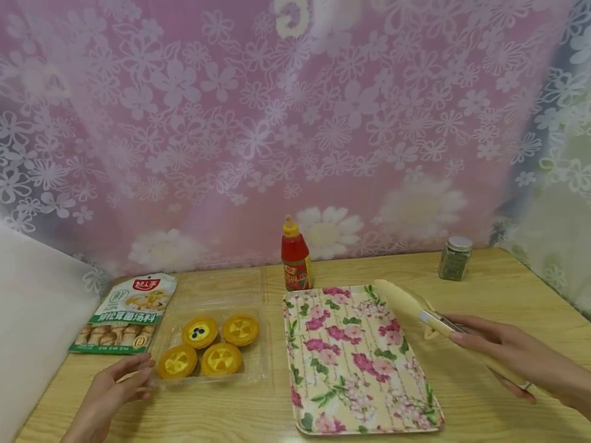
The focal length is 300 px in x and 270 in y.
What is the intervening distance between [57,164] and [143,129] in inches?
7.61

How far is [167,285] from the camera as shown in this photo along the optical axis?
0.709 m

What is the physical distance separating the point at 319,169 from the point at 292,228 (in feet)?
0.458

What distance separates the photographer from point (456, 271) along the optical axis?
682 millimetres

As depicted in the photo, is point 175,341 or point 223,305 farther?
point 223,305

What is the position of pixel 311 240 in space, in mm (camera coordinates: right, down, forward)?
(38, 53, 738)

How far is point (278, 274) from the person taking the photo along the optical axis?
746mm

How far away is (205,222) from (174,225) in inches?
3.02

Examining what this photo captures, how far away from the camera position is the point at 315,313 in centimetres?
63.1

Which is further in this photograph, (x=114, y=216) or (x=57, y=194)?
(x=114, y=216)

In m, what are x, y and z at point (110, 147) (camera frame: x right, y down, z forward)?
(-0.336, -0.150, 0.498)

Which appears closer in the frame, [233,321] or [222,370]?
[222,370]

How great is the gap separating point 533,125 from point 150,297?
881mm

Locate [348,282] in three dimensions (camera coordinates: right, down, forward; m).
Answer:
(0.121, 0.157, 0.713)

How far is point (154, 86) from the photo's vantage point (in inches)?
17.42

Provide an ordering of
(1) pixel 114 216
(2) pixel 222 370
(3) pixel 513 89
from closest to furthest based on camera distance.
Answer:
1. (2) pixel 222 370
2. (3) pixel 513 89
3. (1) pixel 114 216

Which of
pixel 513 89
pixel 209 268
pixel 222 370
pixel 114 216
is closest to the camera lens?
pixel 222 370

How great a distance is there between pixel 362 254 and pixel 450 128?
1.181ft

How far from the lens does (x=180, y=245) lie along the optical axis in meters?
0.714

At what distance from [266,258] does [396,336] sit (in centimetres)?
34.6

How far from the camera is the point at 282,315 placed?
0.630 metres

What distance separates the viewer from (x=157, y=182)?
556mm

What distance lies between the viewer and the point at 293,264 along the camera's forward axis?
63.2cm
